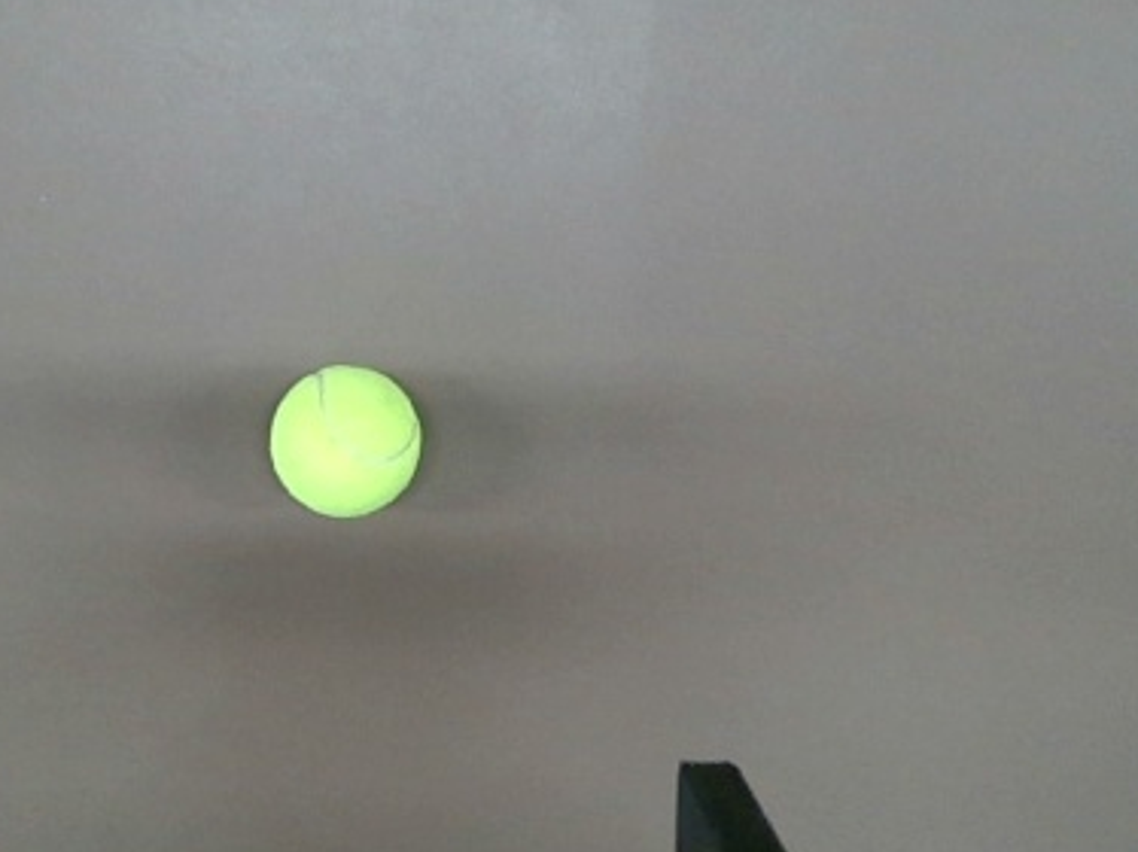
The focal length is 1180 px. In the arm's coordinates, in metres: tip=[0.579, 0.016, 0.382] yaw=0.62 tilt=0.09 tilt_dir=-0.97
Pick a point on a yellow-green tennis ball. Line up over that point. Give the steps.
Yellow-green tennis ball: pixel (348, 421)
Where the gripper would land: (387, 333)
Gap right in the image ≈ -0.015 m
Gap up in the image ≈ -0.021 m
Image right, in the arm's axes = (cos(yaw), sin(yaw)) = (cos(0.62), sin(0.62)) = (0.814, 0.581)
Image up, in the arm's axes = (-sin(yaw), cos(yaw)) = (-0.581, 0.814)
Move = gap right · image right + gap up · image up = -0.015 · (0.814, 0.581) + (-0.021) · (-0.581, 0.814) = (0.000, -0.026) m
New position = tip + move = (0.579, 0.016) + (0.000, -0.026) = (0.579, -0.010) m
Length of the move = √(0.000² + (-0.026)²) = 0.026 m
Lined up before moving (within 0.02 m)? 0.026 ≥ 0.02, so no
